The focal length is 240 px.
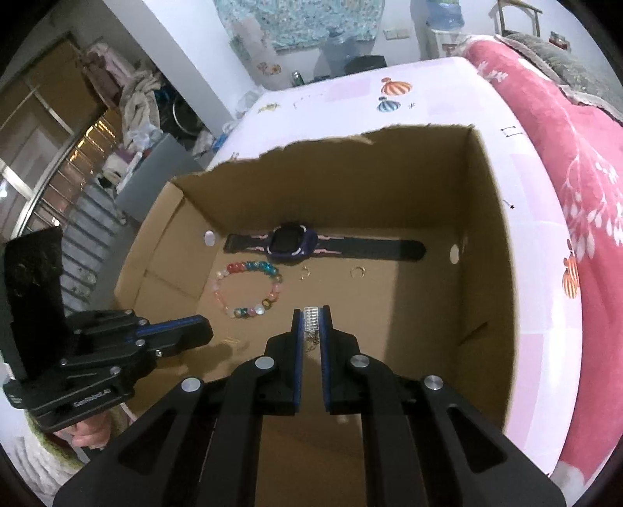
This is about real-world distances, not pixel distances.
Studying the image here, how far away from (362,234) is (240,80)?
6.202 feet

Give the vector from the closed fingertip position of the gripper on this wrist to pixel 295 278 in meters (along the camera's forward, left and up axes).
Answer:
(0.110, 0.014, 0.015)

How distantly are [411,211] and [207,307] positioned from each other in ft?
0.815

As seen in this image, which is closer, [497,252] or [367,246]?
[497,252]

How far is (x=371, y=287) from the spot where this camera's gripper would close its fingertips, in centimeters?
9.3

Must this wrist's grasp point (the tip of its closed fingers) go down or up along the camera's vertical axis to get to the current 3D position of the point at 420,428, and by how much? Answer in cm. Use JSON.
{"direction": "down", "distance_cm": 1.8}

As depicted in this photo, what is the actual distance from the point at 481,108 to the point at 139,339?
0.470m

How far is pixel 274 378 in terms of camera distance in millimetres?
74

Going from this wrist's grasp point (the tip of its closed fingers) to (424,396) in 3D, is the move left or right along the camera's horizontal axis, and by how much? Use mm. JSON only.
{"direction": "right", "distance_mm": 35}

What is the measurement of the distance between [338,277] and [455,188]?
0.130m

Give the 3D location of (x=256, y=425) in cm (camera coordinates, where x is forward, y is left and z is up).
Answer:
(5.4, 1.5, -4.7)

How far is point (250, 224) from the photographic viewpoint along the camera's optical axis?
28.1 centimetres

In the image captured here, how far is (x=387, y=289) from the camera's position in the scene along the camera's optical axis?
7.75 inches

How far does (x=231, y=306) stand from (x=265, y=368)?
195 millimetres

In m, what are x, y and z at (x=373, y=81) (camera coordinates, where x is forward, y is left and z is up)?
(0.388, -0.137, 0.366)

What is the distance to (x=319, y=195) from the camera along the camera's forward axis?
20.7cm

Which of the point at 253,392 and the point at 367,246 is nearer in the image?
the point at 253,392

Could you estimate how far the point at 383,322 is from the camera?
0.186 metres

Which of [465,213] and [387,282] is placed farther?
[387,282]

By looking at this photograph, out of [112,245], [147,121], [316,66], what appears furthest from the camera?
[112,245]

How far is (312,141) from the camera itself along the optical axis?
156mm

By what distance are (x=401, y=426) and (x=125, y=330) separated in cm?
17.5

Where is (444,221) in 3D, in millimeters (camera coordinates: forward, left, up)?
(186, -121, 32)

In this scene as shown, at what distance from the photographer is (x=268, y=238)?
0.861 ft

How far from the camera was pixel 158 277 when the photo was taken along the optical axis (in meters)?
0.228

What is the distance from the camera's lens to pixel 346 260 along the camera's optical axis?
0.226 metres

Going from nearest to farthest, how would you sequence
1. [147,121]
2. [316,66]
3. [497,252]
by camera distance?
[497,252]
[147,121]
[316,66]
